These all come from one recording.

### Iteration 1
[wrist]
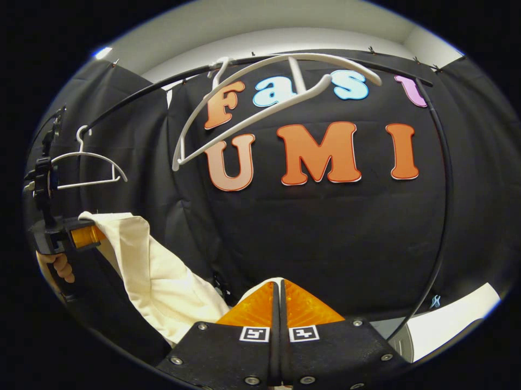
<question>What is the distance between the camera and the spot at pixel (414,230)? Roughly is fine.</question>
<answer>65 centimetres.</answer>
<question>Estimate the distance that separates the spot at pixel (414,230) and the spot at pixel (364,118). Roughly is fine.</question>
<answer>76 centimetres.</answer>
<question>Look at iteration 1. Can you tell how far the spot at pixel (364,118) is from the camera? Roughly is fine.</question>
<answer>70 centimetres.</answer>

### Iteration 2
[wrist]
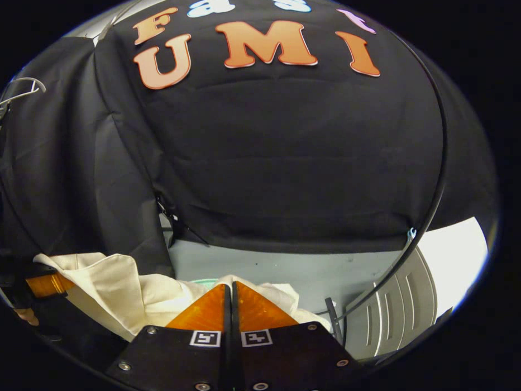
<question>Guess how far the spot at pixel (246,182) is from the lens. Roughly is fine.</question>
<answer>91 centimetres.</answer>

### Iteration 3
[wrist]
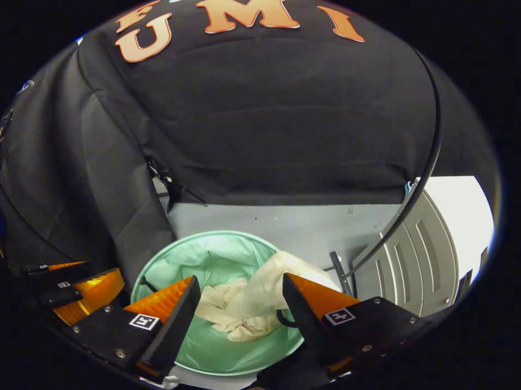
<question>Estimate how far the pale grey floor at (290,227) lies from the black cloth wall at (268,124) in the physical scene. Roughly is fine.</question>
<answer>63 centimetres.</answer>
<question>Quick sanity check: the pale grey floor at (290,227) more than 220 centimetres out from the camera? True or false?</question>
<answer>False.</answer>
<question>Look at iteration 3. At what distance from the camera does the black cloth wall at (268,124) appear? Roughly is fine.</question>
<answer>76 centimetres.</answer>
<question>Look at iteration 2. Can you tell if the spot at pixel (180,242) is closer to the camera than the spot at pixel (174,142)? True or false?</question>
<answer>False.</answer>

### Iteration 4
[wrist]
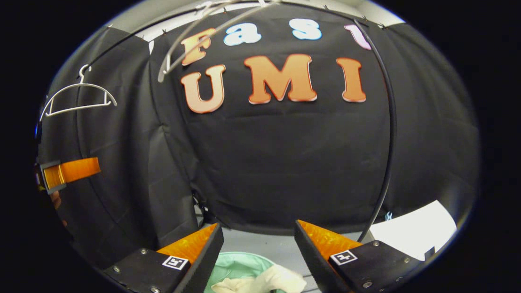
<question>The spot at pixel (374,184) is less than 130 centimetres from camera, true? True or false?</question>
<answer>True.</answer>
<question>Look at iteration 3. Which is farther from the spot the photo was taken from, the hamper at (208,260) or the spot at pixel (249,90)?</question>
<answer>The spot at pixel (249,90).</answer>
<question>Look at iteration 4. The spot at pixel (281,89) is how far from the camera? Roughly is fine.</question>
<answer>81 centimetres.</answer>
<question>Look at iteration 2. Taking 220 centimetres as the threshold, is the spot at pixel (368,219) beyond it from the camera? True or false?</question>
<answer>False.</answer>
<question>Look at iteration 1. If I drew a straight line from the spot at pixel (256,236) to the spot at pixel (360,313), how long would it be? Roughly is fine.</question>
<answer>99 centimetres.</answer>
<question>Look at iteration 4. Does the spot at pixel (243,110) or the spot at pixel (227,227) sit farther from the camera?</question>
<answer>The spot at pixel (227,227).</answer>
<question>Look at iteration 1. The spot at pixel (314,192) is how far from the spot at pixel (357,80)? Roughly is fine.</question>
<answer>83 centimetres.</answer>
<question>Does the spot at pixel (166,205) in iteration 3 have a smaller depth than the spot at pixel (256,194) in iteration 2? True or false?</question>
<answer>False.</answer>
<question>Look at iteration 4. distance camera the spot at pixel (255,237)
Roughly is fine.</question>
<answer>102 centimetres.</answer>
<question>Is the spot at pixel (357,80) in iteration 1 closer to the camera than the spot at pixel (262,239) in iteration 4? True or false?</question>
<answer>True.</answer>
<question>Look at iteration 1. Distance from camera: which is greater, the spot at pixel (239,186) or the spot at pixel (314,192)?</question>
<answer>The spot at pixel (239,186).</answer>
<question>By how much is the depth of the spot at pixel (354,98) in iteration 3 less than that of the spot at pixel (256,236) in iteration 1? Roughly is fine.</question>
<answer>39 centimetres.</answer>
